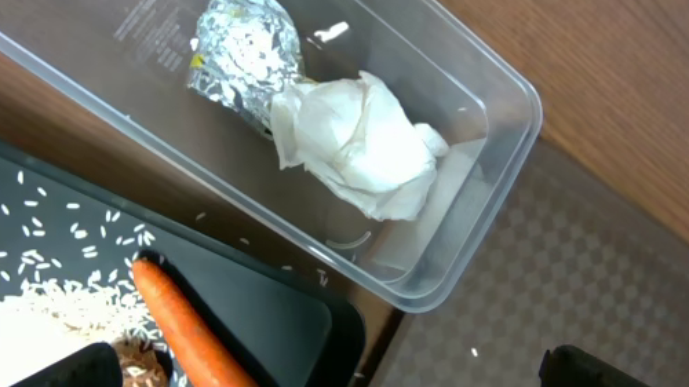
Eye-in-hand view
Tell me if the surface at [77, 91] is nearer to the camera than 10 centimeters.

No.

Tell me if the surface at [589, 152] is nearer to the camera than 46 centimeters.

Yes.

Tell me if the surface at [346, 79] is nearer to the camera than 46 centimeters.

Yes.

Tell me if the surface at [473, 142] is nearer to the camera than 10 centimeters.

No.

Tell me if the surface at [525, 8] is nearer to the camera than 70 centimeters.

Yes.

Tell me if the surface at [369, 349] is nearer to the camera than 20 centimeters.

No.

